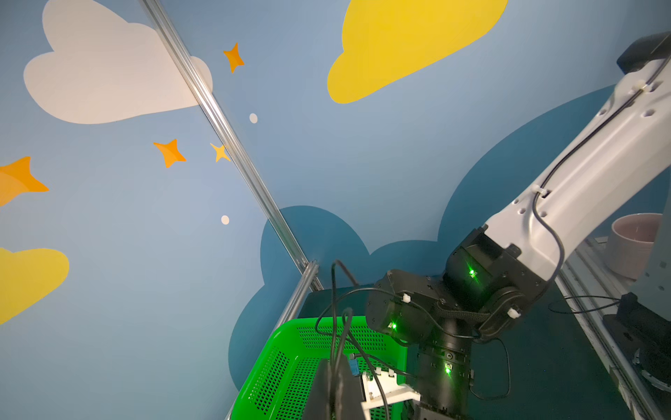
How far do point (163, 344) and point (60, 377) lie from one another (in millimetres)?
140

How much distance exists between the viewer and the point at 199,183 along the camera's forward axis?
1.958ft

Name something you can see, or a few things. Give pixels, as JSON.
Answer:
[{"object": "thin black cable", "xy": [334, 291]}]

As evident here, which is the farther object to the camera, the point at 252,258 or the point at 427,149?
the point at 252,258

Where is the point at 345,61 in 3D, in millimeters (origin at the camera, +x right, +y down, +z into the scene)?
(32, -356, 537)

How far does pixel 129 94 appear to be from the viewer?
498mm

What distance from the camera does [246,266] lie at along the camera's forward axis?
679 millimetres

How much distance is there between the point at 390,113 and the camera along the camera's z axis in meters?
0.56

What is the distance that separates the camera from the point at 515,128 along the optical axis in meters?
0.51

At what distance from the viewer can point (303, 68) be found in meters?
0.57

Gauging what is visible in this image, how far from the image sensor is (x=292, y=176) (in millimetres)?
723

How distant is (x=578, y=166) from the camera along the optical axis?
0.709 feet

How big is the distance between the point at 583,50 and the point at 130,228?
899 millimetres

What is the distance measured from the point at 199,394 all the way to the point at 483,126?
2.747 ft

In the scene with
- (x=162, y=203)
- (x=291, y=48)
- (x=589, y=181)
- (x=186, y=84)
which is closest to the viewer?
(x=589, y=181)

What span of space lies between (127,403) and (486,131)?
87.0cm

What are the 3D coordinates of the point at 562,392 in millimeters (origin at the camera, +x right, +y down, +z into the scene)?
(383, 253, 385)

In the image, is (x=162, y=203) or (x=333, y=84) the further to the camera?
(x=333, y=84)
